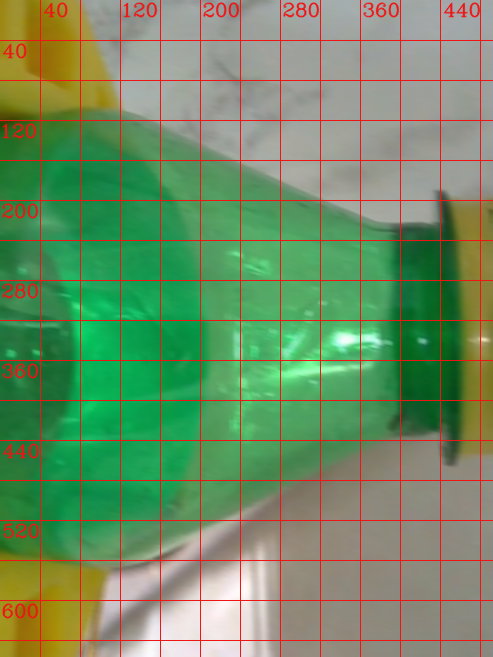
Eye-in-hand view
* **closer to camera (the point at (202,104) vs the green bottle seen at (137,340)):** The green bottle seen at (137,340)
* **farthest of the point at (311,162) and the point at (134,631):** The point at (134,631)
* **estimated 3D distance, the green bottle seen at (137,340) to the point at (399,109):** 249 millimetres
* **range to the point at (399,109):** 264 millimetres
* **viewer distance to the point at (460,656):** 287 millimetres
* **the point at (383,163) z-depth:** 281 millimetres
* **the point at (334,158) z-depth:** 278 millimetres
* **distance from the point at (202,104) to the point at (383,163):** 98 millimetres
